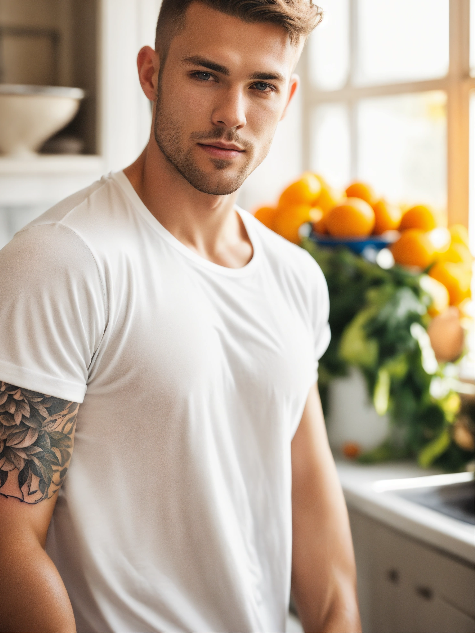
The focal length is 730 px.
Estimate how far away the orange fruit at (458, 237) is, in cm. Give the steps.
Opposite edges: (450, 226), (468, 247)
True size ≈ 6.6 cm
Size in pixels = √((468 - 450)² + (247 - 226)²) = 28 px
Distance from the camera = focal length · true size / size in pixels = 730 · 6.6 / 28 = 172.1 cm
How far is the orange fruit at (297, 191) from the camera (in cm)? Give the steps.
Opposite edges: (279, 207), (317, 177)
True size ≈ 12.2 cm
Size in pixels = √((317 - 279)² + (207 - 177)²) = 48 px
Distance from the camera = focal length · true size / size in pixels = 730 · 12.2 / 48 = 185.5 cm
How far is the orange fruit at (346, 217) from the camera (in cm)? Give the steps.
Opposite edges: (324, 218), (375, 218)
True size ≈ 11.4 cm
Size in pixels = 375 - 324 = 51 px
Distance from the camera = focal length · true size / size in pixels = 730 · 11.4 / 51 = 163.2 cm
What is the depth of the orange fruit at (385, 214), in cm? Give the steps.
Opposite edges: (381, 198), (381, 234)
True size ≈ 8.3 cm
Size in pixels = 234 - 198 = 36 px
Distance from the camera = focal length · true size / size in pixels = 730 · 8.3 / 36 = 168.3 cm
